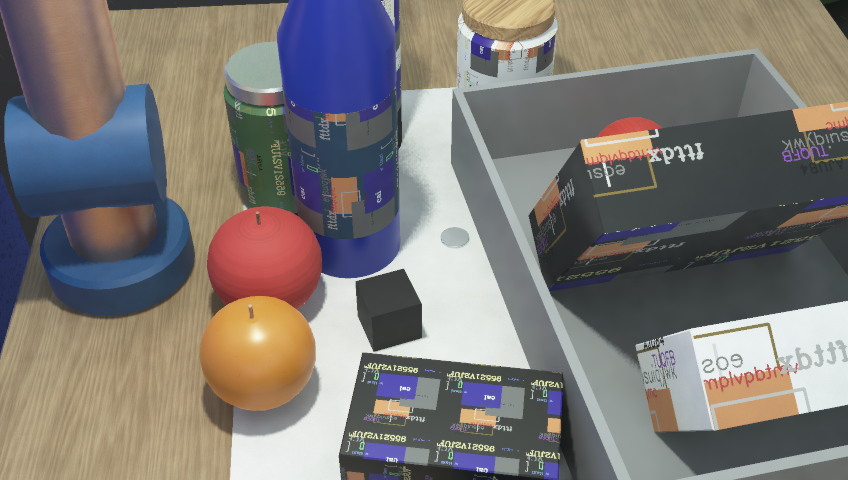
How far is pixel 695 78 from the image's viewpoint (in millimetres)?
835

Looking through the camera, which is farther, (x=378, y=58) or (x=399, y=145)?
(x=399, y=145)

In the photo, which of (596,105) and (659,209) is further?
(596,105)

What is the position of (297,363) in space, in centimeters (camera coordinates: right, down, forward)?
(-7.9, 7.7, 62.9)

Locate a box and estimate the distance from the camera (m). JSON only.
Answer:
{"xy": [692, 196], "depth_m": 0.605}

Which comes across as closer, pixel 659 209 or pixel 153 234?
pixel 659 209

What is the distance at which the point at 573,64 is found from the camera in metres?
0.96

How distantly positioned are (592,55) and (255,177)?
1.229ft

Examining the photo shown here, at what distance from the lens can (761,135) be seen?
62.2cm

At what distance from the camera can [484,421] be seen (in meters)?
0.58

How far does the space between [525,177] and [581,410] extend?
28.8 centimetres

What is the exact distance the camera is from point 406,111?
2.953ft

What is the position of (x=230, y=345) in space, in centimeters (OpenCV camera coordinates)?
(-11.8, 6.5, 62.0)

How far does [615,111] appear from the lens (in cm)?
84.0

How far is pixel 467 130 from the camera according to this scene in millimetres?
766

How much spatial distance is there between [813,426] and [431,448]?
0.26 m

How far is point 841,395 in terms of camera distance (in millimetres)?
568

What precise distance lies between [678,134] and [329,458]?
29.4 centimetres
